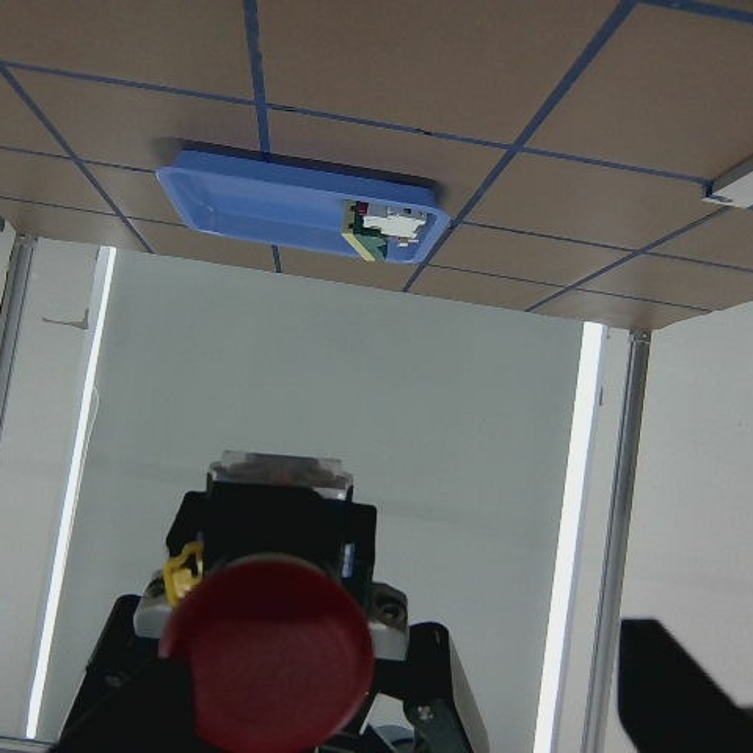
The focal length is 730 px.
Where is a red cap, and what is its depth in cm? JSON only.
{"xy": [270, 636], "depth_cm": 12.8}
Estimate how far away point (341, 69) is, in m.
0.584
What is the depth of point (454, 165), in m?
0.746
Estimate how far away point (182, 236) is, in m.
1.209
